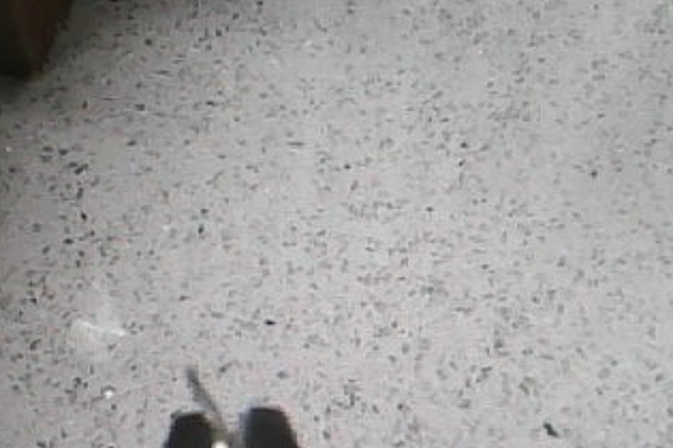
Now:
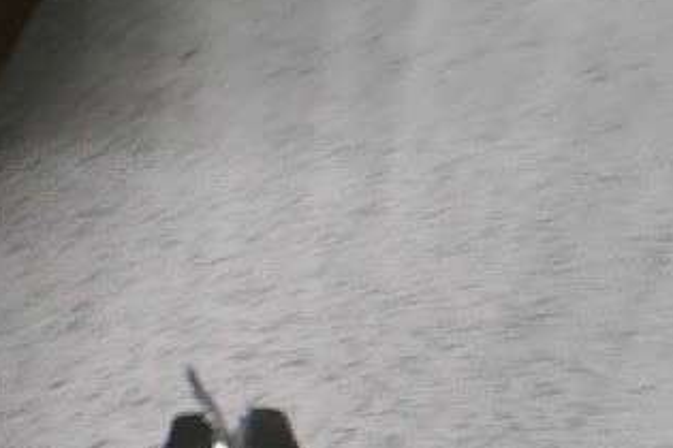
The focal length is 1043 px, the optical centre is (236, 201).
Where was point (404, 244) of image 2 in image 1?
[542, 158]
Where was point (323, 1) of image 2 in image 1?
out of view
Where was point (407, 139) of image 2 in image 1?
[550, 31]
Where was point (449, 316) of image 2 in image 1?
[585, 245]
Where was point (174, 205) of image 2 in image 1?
[298, 99]
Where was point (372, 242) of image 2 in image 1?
[508, 153]
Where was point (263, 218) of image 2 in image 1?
[392, 119]
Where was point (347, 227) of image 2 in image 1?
[481, 134]
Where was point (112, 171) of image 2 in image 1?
[232, 55]
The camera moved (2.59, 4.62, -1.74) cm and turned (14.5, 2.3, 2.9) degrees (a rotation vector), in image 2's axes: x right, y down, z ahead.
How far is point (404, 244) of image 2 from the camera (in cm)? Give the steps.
Match in image 1: (542, 158)
Lens distortion: small
Corrected for the turn = (542, 158) rotated by (-14.5, -2.3, -2.9) degrees = (507, 410)
Parallax in y = 410 - 244 = 166 px
Pixels from centre = 410 - 201 = 209 px
Depth = (focal length * move down - pixels from centre * move ahead) / parallax = (1043 * 4.62 - 209 * (-1.74)) / 166 = (4818.66 - (-363.66)) / 166 = 5182.32 / 166 = 31.2 cm
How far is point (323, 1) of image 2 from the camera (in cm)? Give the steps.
Match in image 1: out of view, so can't triangulate
Estimated depth ≈ 39.5 cm
